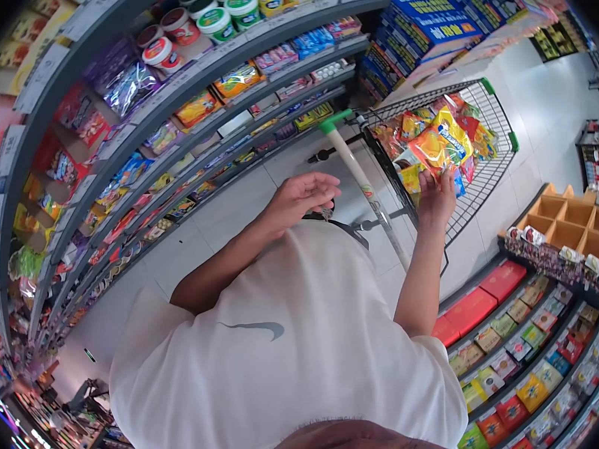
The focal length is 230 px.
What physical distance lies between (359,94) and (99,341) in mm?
3295

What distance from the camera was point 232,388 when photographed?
0.148 meters

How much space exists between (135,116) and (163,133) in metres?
0.221

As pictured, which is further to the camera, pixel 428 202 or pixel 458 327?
pixel 458 327

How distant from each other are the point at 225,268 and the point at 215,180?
0.967 metres

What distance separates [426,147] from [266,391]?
463 millimetres

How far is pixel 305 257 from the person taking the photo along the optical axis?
0.328 metres

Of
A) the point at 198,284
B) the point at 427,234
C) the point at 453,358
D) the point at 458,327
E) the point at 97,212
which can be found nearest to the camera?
the point at 198,284

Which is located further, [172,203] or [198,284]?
[172,203]

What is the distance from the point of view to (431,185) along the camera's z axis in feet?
1.377

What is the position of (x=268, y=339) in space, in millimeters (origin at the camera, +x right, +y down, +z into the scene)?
(-30, 111, 201)

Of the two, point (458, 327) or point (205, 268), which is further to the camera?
point (458, 327)

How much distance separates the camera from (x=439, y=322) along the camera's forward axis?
49.57 inches

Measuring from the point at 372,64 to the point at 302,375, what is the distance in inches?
42.87

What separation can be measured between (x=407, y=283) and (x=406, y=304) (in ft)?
0.138

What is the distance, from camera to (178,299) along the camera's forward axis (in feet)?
1.118

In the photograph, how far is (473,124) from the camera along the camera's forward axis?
0.665m

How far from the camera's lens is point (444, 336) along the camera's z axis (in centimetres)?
112.2

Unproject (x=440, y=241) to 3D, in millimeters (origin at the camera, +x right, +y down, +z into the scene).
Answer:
(268, 29, 377)

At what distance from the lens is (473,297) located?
1224mm

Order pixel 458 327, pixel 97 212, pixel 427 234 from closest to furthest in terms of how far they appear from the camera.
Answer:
pixel 427 234, pixel 97 212, pixel 458 327

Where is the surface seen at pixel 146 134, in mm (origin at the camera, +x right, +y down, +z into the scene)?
(-314, -190, 374)

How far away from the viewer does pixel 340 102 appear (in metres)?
1.173
